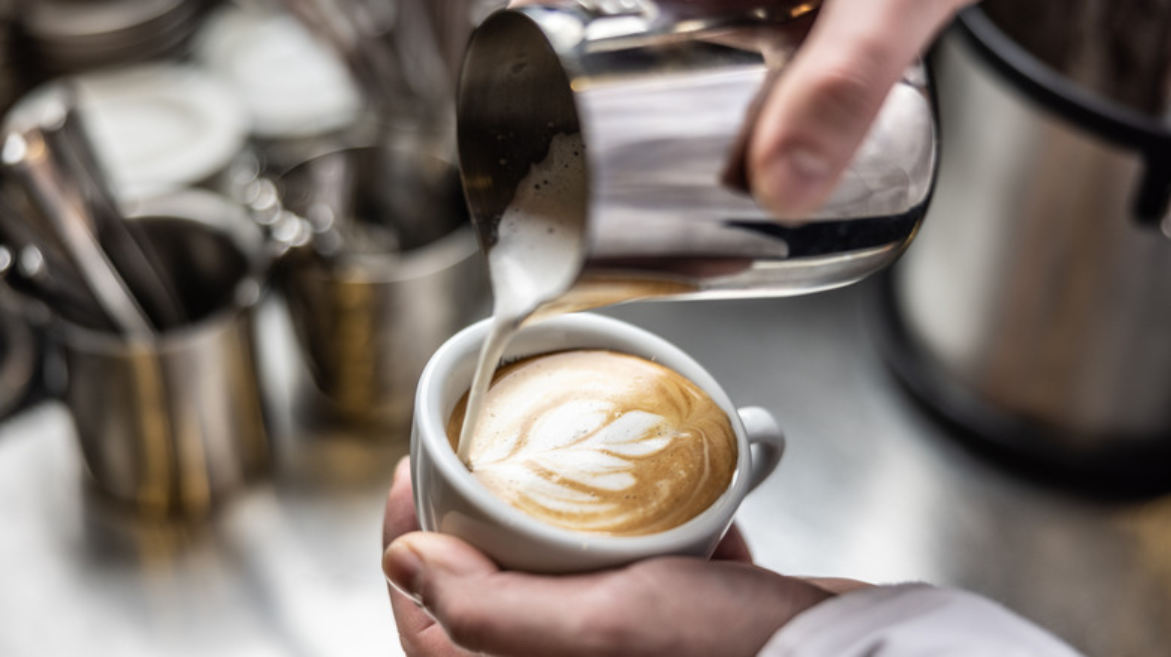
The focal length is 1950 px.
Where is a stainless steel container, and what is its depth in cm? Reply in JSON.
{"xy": [177, 375], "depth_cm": 74.3}
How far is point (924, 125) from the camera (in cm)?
54.1
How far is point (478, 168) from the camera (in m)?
0.58
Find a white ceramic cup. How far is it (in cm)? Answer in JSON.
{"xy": [529, 533], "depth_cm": 54.8}
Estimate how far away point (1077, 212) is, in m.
0.76
